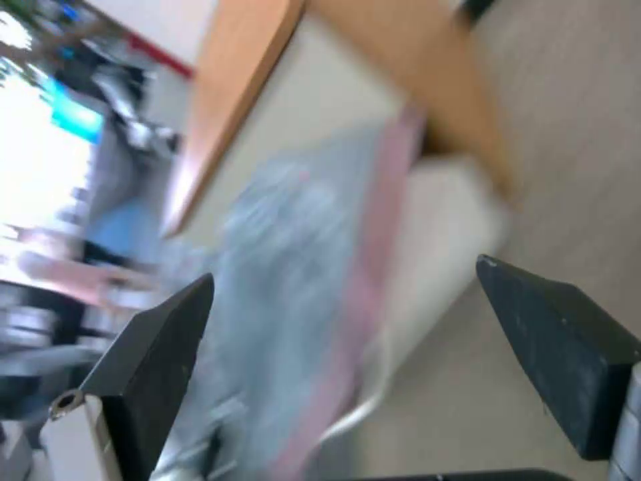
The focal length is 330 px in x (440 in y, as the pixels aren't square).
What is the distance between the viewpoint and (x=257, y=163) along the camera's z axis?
1.465 ft

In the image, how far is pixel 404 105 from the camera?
15.36 inches

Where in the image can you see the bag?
(300,266)
